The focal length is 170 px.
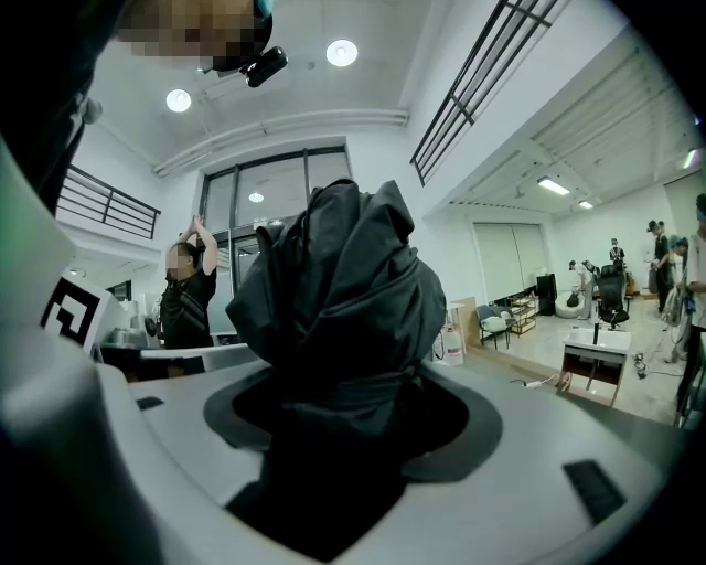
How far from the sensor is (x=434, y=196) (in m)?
2.404

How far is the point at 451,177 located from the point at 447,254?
1413 mm

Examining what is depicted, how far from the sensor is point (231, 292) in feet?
9.505

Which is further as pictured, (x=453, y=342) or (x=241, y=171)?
(x=241, y=171)

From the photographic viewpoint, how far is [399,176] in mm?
2919

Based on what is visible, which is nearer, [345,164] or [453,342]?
[453,342]

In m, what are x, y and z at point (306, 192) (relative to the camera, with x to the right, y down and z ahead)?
(-0.943, -1.784, 3.145)

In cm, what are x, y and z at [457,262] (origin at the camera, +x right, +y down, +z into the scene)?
(200.5, -32.8, 286.7)

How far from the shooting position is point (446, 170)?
1937 millimetres

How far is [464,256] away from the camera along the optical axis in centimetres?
289.7

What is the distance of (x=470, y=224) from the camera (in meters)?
2.958

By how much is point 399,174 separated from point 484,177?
1.566 meters

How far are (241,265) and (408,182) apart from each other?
368.3cm

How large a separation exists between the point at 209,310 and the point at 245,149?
141.71 inches

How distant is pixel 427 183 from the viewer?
247.1cm

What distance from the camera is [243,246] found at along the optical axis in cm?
296.3

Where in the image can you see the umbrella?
[338,288]
